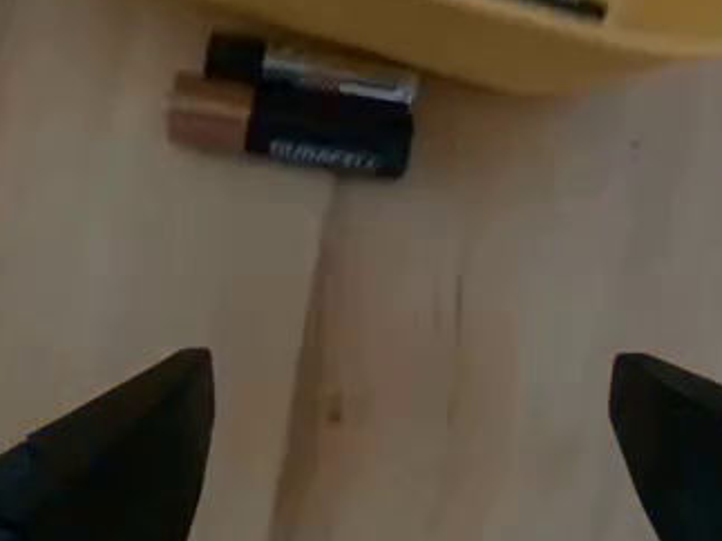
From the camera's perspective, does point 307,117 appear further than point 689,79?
No

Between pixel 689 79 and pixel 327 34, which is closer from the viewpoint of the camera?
pixel 327 34

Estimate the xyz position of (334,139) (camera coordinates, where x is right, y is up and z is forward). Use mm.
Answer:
(-5, 26, 144)

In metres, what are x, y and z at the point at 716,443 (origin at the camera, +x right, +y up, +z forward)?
(0.040, -0.019, 0.082)

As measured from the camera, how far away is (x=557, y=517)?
0.157 metres

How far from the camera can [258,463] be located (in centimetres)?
14.9

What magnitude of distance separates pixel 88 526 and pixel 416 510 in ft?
0.322

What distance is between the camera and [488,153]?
157 mm

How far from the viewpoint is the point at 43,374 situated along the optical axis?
14.4cm

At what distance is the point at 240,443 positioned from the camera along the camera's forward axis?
14.9 centimetres

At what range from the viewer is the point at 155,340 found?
147 millimetres

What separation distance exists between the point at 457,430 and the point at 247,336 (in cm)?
4.9

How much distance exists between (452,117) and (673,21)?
0.046 m

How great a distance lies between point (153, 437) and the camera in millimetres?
80

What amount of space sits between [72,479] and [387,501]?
0.319 ft

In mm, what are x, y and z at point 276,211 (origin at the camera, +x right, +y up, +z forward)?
(-18, 12, 151)

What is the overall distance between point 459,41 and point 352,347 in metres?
0.066

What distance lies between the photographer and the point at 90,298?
0.479 feet

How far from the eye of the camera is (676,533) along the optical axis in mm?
91

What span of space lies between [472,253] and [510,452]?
0.043m
